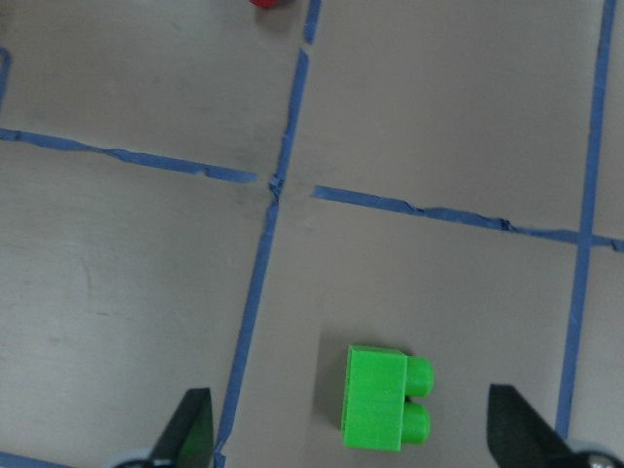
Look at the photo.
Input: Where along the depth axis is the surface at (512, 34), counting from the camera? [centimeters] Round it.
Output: 37 cm or so.
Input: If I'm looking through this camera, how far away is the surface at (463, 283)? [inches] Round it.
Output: Somewhere near 13 in.
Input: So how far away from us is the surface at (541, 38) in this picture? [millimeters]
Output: Close to 366 mm.
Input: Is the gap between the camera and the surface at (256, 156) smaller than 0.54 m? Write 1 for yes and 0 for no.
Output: 1
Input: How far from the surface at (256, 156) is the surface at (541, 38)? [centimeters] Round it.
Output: Straight line: 25 cm.
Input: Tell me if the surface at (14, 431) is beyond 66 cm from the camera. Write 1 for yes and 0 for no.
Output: 0
